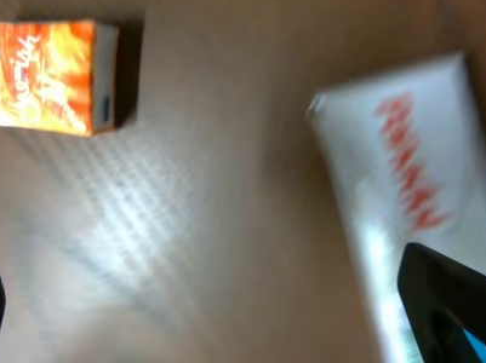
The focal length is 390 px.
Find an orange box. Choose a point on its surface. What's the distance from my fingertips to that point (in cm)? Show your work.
Where the fingertips would meet: pixel (189, 287), depth ≈ 9.5 cm
Orange box: pixel (41, 64), depth ≈ 17.9 cm
Forward = object depth − fingertip depth = 17.9 − 9.5 = 8.4 cm
Right of the fingertips ≈ -6.8 cm
Down from the fingertips ≈ -7.1 cm
Total distance = √(forward² + right² + down²) = √(8.4² + (-6.8)² + (-7.1)²) = 12.9 cm
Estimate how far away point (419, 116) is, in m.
0.155
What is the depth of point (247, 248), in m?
0.187
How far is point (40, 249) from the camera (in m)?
0.221
